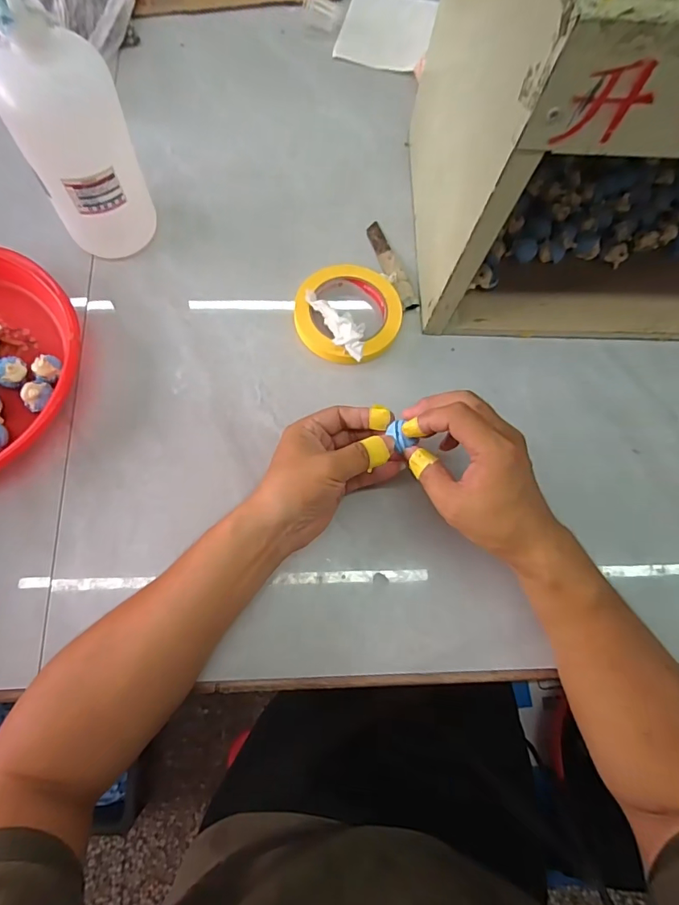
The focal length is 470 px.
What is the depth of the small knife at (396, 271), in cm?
51.8
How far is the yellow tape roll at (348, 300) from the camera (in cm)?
49.0
